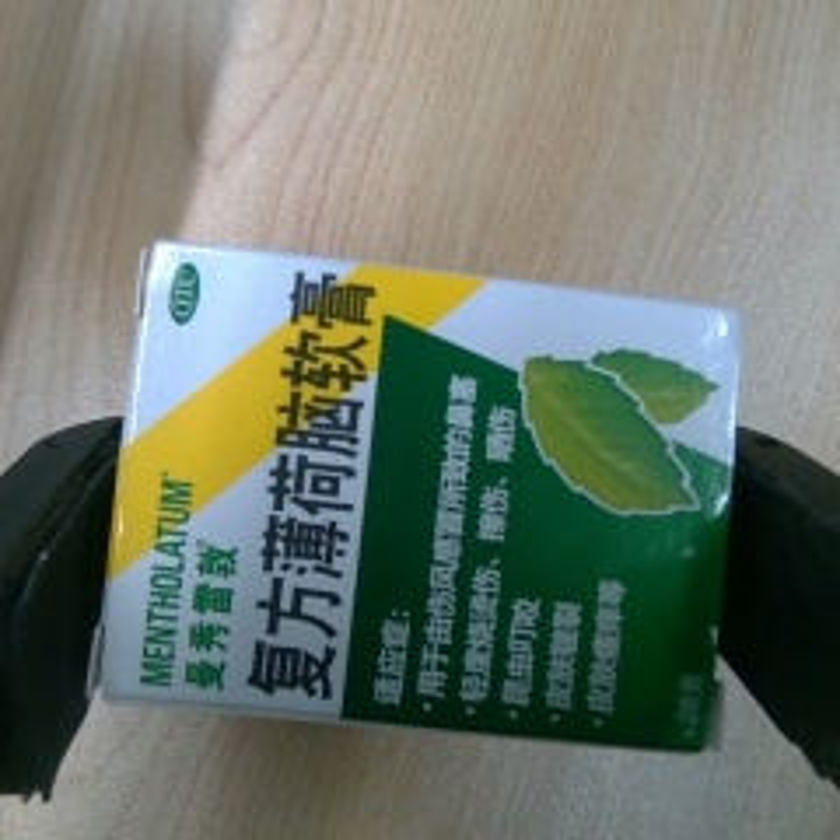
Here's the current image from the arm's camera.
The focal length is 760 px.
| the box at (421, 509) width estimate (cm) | 5.6 |
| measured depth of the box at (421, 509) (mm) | 75 |
